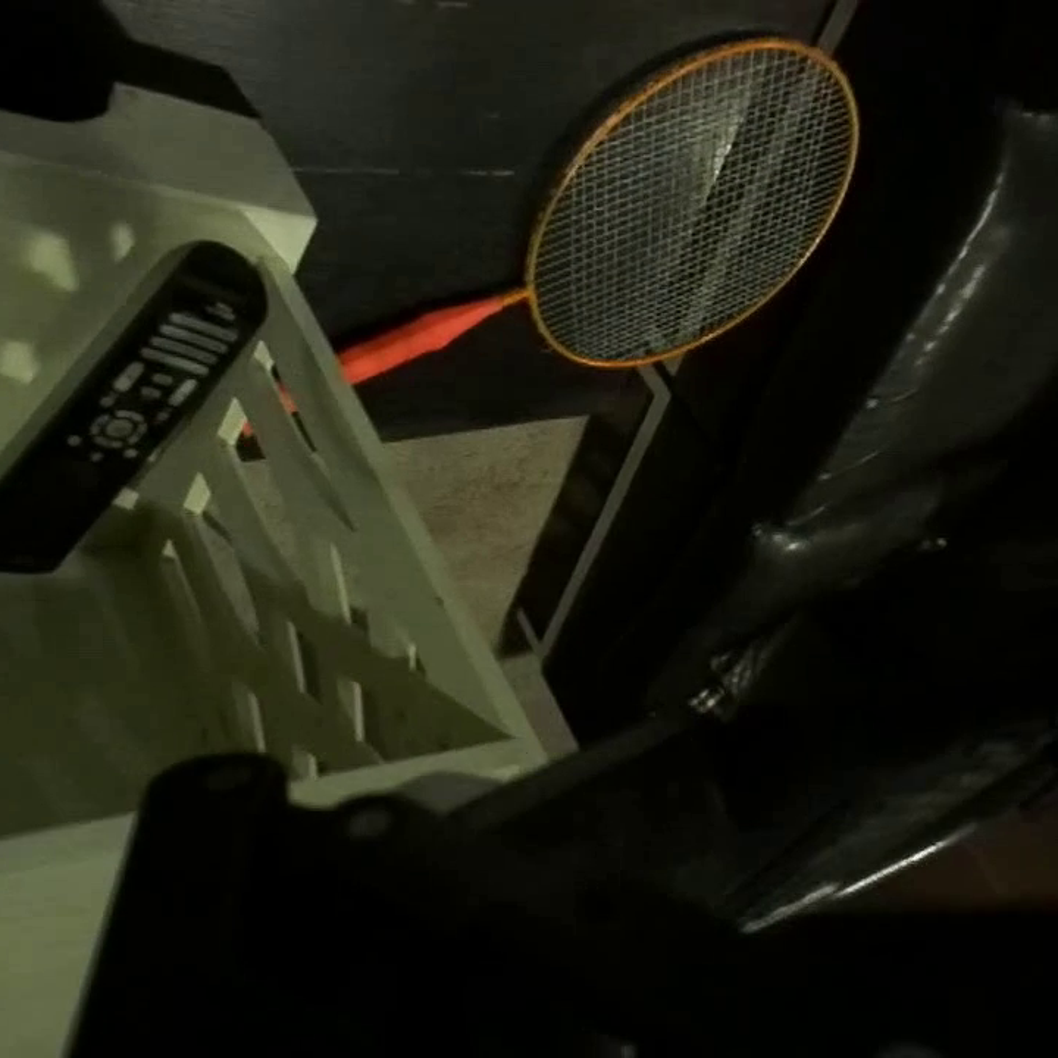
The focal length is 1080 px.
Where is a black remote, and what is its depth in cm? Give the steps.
Pixel: (19, 531)
Opposite edges: (75, 393), (150, 457)
Apparent size = sqrt((150 - 75)**2 + (457 - 393)**2) = 99 px
Actual size ~ 5.1 cm
Distance from the camera = focal length * actual size / apparent size = 1080 * 5.1 / 99 = 55.6 cm
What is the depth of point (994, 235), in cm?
107.5
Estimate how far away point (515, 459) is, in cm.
163.0
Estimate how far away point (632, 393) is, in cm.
154.3
